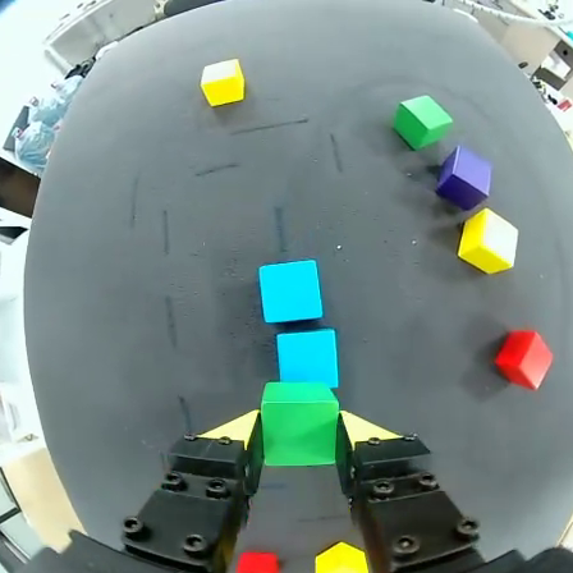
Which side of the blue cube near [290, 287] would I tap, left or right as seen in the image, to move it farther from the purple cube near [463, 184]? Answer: right
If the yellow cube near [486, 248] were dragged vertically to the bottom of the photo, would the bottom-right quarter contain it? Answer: yes
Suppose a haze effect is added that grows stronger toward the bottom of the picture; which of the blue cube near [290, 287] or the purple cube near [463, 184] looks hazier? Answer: the blue cube
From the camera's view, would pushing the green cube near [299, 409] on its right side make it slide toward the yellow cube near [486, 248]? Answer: no
